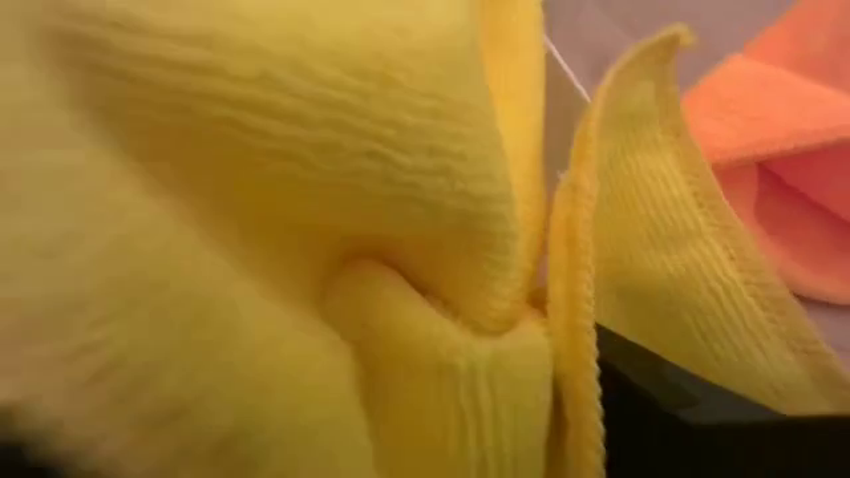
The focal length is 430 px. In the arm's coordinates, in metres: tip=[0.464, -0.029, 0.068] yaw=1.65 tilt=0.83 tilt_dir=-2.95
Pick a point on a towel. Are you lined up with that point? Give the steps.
Towel: pixel (397, 266)
Going straight down, the gripper lands at: (469, 315)
Gap right in the picture ≈ -0.010 m
Gap up in the picture ≈ -0.003 m
Picture right, in the arm's axes = (cos(yaw), sin(yaw)) = (cos(1.65), sin(1.65)) = (-0.079, 0.997)
Picture up, in the arm's axes = (-sin(yaw), cos(yaw)) = (-0.997, -0.079)
Move = gap right · picture right + gap up · picture up = -0.010 · (-0.079, 0.997) + (-0.003) · (-0.997, -0.079) = (0.004, -0.010) m
New position = tip + move = (0.464, -0.029) + (0.004, -0.010) = (0.468, -0.039) m
Length of the move = √(0.004² + (-0.010)²) = 0.011 m
Lined up (within 0.02 m)? 0.011 < 0.02, so yes
